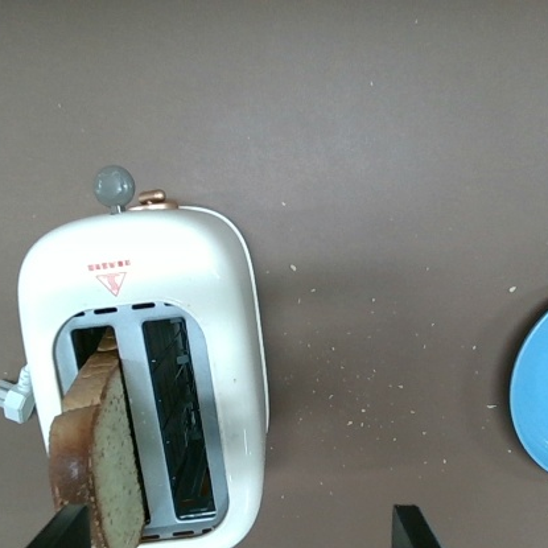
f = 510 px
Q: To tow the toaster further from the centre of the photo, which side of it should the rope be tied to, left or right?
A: Left.
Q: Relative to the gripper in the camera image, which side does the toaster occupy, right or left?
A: Left.
